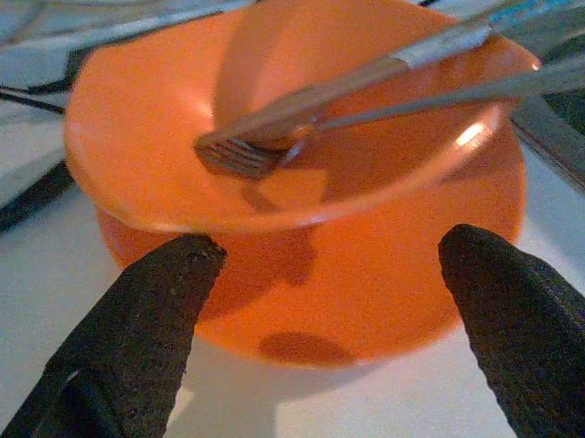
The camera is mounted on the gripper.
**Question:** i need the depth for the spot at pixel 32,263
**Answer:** approx. 18.1 centimeters

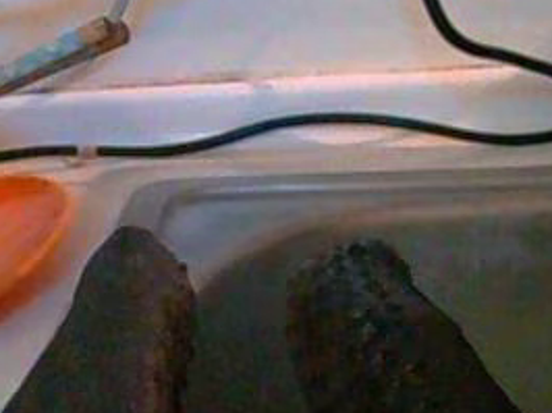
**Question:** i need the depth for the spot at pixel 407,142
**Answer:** approx. 42.9 centimeters

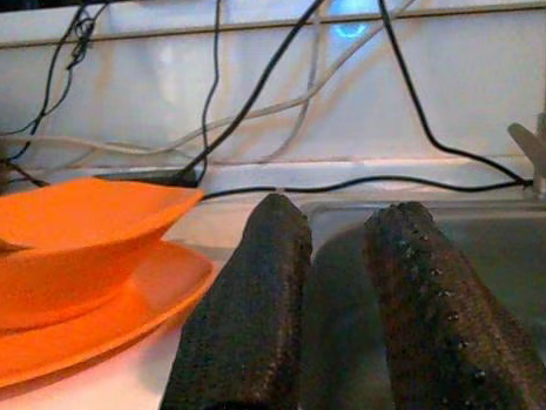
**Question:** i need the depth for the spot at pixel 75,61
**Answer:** approx. 51.8 centimeters

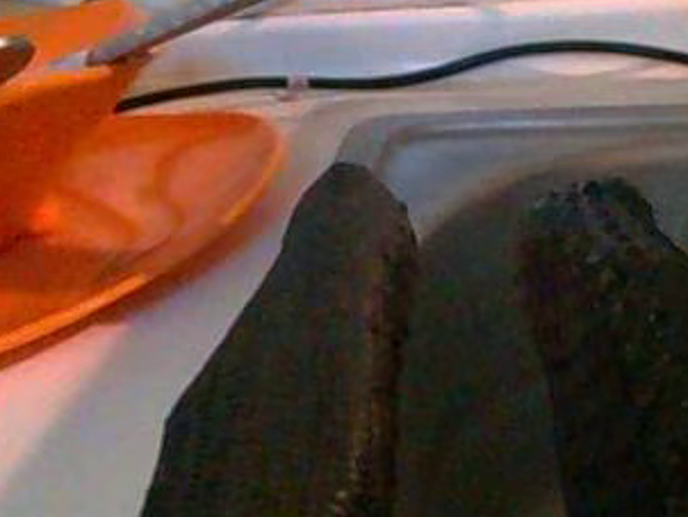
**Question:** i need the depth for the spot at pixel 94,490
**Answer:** approx. 18.7 centimeters

